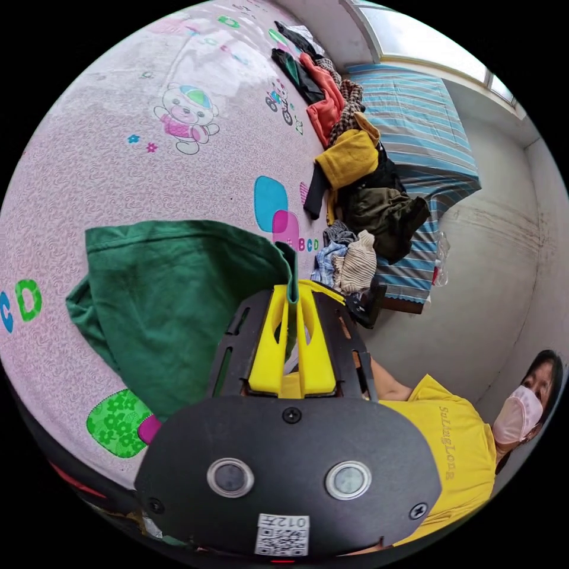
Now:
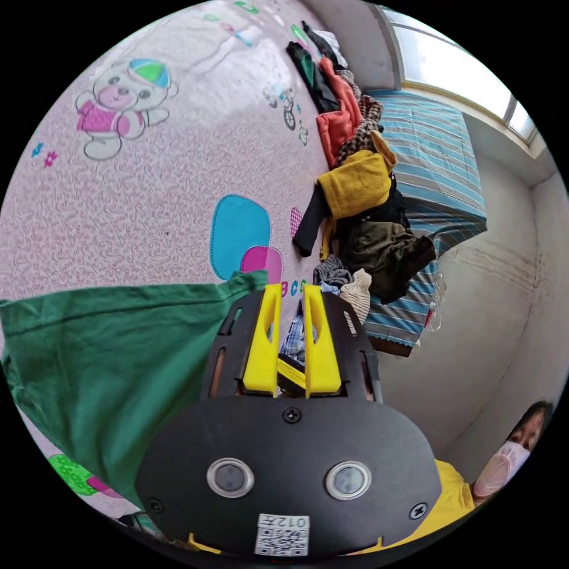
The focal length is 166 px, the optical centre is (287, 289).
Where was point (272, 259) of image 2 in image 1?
[291, 220]
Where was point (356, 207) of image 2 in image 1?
[351, 176]
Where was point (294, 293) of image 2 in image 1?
[310, 249]
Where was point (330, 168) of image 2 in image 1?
[324, 149]
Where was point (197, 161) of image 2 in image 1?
[240, 156]
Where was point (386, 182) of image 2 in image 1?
[373, 154]
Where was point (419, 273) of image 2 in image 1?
[419, 232]
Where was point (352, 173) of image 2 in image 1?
[343, 150]
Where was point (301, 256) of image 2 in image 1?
[312, 219]
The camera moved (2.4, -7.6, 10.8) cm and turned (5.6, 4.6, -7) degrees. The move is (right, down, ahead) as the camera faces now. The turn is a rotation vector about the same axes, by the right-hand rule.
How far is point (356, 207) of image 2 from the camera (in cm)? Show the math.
Same point in image 1: (351, 176)
Lens distortion: too large to triangulate
Depth by eye ≈ 42.7 cm
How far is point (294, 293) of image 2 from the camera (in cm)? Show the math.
Same point in image 1: (310, 249)
Lens distortion: small
Corrected for the turn = (310, 249) rotated by (-5.6, -4.6, 7) degrees = (300, 268)
Shift in y = 268 − 293 = -25 px
Pixels from centre = 268 − 289 = -21 px
Depth = (focal length × move down − pixels from centre × move ahead) / shift = (166 × (-7.6) − (-21) × 10.8) / (-25) = (-1261.6 − (-226.8)) / (-25) = -1034.8 / (-25) = 41.4 cm
